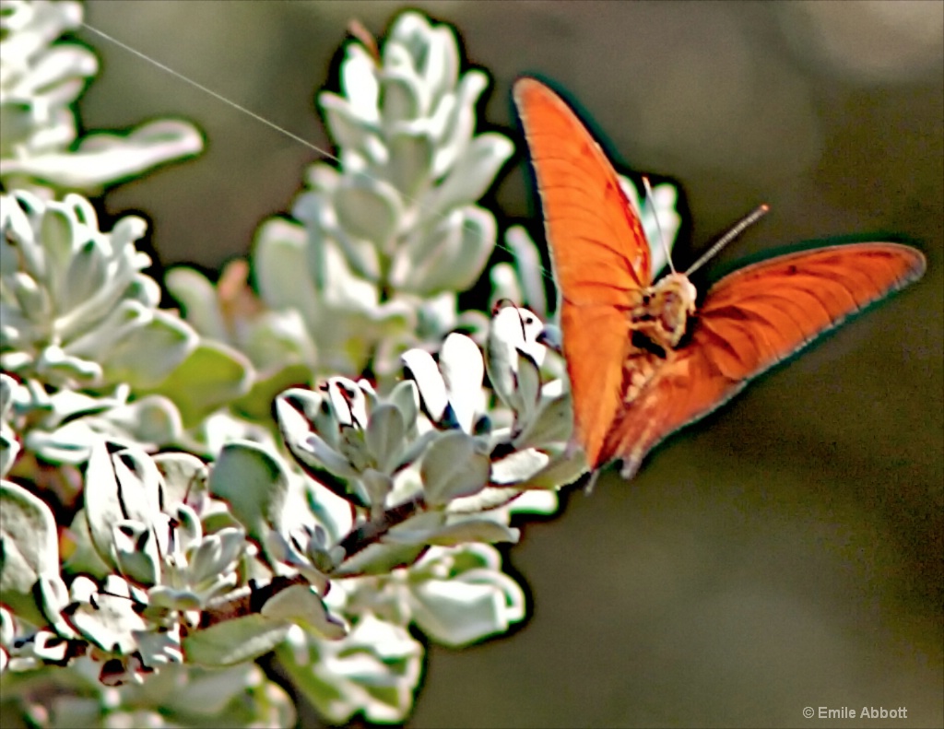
As far as I can tell, the point at x=600, y=445 is 9 inches from the camera.
Of the two, the thin white thread at x=260, y=120 and the silvery leaf at x=463, y=377, the farther is the thin white thread.
Seen from the camera, the orange butterfly at x=662, y=319 lies at a depth of 9 inches.
The distance of the thin white thread at x=260, y=120 from the orange butterfly at x=662, y=319 is about 4 inches.
The camera is separated from the point at x=291, y=266 by 12 inches.
The point at x=53, y=213 lies at roughly 10 inches from the camera.
The point at x=291, y=266 and the silvery leaf at x=463, y=377 sit about 3 inches from each other.
